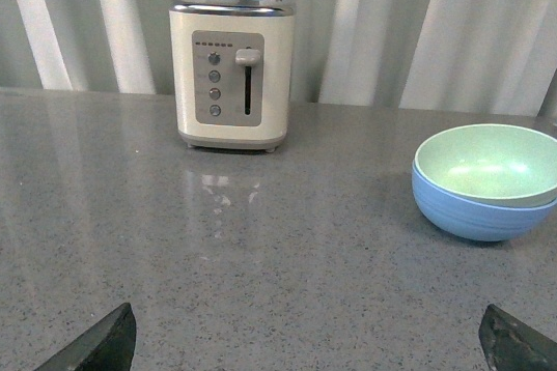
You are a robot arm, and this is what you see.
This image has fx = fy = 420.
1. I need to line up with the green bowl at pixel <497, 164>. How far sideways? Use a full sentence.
Measured sideways from the fingers, the position of the green bowl at pixel <497, 164> is 23.9 cm to the right.
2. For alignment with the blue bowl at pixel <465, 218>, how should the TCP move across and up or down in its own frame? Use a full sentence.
Aligning the claw with the blue bowl at pixel <465, 218> in the gripper's own frame takes 17.2 cm to the right and 10.5 cm down.
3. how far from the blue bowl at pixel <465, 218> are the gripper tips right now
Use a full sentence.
From the end effector fingertips to the blue bowl at pixel <465, 218> it is 32.1 cm.
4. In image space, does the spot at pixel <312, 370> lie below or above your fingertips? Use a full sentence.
The spot at pixel <312, 370> appears below the fingertips in the picture.
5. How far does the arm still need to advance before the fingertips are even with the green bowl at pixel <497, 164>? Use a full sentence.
In the gripper's forward direction, the gap from the tips to the green bowl at pixel <497, 164> measures 33.7 cm.
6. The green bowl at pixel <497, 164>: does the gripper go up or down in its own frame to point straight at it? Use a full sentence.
To aim directly at the green bowl at pixel <497, 164>, the end effector must shift, in its own frame, down.
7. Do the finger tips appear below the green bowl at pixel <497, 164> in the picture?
Yes.
